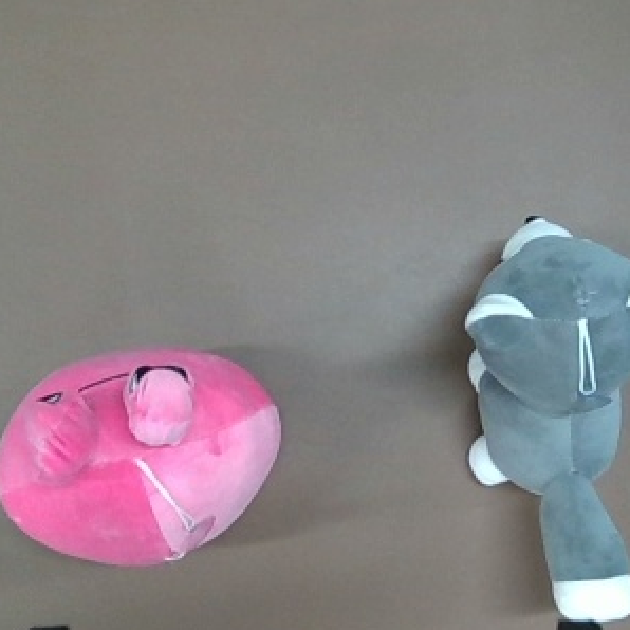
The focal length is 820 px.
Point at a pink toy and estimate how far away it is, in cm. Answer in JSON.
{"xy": [134, 453], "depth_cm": 48.8}
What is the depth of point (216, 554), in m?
0.639
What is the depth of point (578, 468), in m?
0.563
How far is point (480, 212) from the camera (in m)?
0.654
